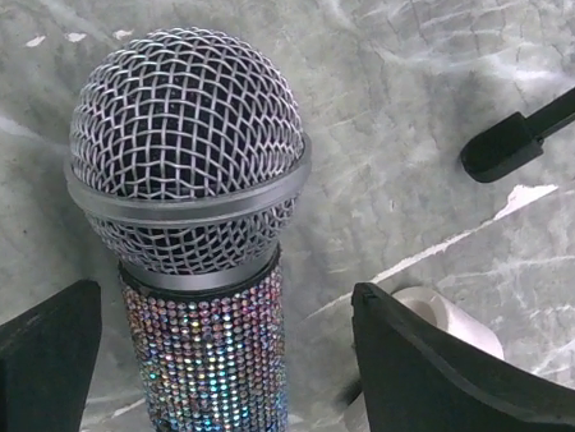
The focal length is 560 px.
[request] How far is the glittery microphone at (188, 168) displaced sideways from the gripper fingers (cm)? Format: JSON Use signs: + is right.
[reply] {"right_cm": -0.4}
